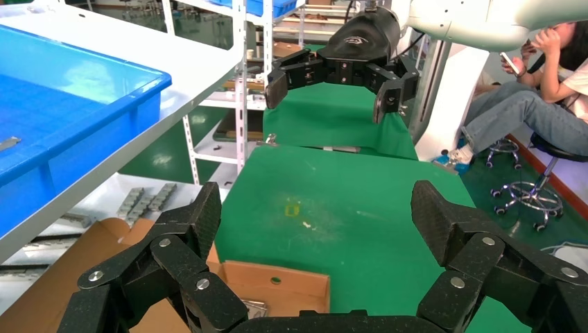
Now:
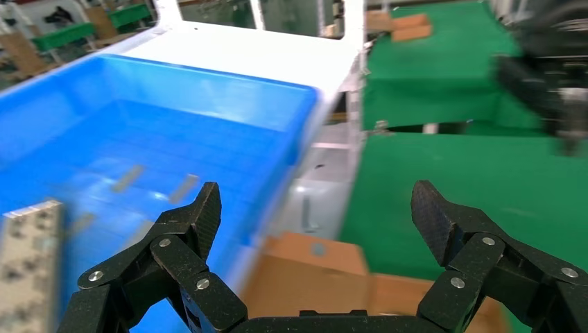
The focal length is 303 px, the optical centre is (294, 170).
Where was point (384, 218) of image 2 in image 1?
[254, 217]
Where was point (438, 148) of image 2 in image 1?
[317, 161]
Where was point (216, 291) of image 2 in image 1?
on the gripper
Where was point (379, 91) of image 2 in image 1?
[281, 112]
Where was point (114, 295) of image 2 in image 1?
on the gripper
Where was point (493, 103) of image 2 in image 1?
[375, 133]
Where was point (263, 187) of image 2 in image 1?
[74, 140]
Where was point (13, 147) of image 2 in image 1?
out of view
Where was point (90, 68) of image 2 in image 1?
out of view
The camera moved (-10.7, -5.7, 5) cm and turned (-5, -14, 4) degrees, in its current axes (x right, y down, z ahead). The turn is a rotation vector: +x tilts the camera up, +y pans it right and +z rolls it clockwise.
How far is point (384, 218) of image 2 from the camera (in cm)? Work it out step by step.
Same point in image 1: (254, 217)
Lens distortion: small
Without the rotation = (254, 217) rotated by (5, 14, -4) degrees = (331, 190)
Parallax in x = 331 − 384 = -53 px
Pixels from centre = 331 − 294 = 37 px
Depth = (focal length × move right − pixels from centre × move ahead) ÷ parallax = (303 × (-10.7) − 37 × 5) ÷ (-53) = (-3242.1 − 185) ÷ (-53) = -3427.1 ÷ (-53) = 64.7 cm
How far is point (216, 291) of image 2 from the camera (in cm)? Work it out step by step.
Same point in image 1: it moves with the camera, so can't triangulate
Depth by eye ≈ 8.1 cm
